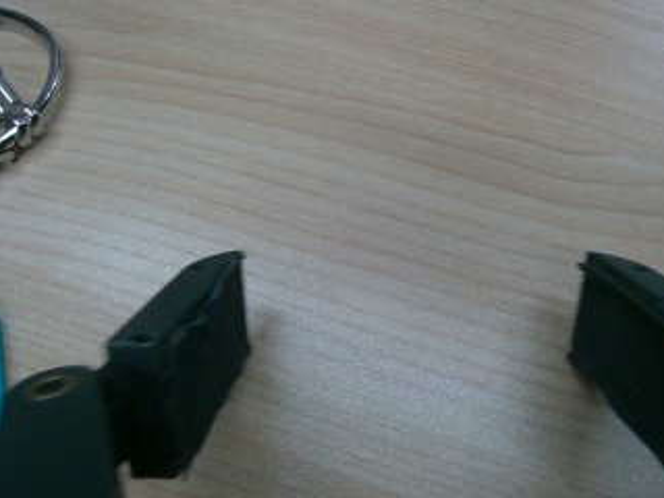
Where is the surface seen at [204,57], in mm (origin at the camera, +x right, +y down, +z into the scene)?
(-42, -64, 154)

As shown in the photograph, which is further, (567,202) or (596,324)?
(567,202)

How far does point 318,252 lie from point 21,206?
82 millimetres

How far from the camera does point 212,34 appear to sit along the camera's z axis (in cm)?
16.0

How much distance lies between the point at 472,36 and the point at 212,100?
0.09 metres

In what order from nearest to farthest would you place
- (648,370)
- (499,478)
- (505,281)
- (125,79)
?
(648,370) < (499,478) < (505,281) < (125,79)

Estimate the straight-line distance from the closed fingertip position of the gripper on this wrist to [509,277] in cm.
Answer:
2.5

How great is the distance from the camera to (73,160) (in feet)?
0.45

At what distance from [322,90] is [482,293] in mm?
81

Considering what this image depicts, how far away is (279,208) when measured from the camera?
0.12m

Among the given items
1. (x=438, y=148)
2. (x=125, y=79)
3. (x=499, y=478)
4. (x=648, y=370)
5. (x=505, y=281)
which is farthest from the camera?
(x=125, y=79)

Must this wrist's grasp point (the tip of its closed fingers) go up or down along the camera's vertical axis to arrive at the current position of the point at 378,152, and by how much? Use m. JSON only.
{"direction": "up", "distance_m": 0.034}

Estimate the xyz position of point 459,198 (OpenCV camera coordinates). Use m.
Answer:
(0.035, -0.014, 0.119)

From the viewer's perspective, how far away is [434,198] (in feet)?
0.39

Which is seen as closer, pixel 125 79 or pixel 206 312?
pixel 206 312

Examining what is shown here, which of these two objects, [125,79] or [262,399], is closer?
[262,399]

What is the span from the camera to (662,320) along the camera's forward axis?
61 millimetres

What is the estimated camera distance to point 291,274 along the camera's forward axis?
4.42 inches

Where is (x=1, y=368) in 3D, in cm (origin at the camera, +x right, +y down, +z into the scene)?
(-7.2, 2.6, 10.5)

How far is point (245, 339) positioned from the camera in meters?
0.10

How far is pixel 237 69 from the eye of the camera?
0.15 m

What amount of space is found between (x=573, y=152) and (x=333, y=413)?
3.86 inches

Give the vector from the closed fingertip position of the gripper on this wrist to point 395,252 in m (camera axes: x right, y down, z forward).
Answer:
(-0.003, -0.006, 0.002)

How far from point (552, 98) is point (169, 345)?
131 millimetres

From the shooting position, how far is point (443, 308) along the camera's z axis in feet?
0.34

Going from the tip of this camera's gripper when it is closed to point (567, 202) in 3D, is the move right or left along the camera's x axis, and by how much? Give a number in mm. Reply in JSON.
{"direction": "right", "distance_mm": 45}

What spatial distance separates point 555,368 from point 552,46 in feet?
0.36
